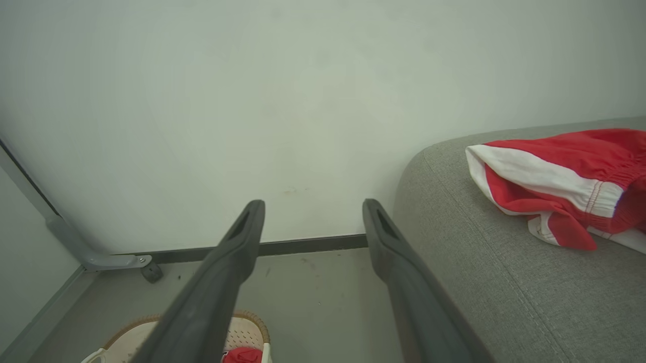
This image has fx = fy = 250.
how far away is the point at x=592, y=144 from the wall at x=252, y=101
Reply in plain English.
Looks like 0.502 metres.
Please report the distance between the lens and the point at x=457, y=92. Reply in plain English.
About 0.466 metres.
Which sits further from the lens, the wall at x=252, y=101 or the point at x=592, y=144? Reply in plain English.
the wall at x=252, y=101
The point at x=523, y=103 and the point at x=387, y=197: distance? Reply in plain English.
Around 0.336 metres.
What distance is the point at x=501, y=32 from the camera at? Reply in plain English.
0.406 metres or so.
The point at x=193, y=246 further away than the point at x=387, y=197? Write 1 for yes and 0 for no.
1
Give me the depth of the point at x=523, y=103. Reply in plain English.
Its depth is about 0.472 metres.
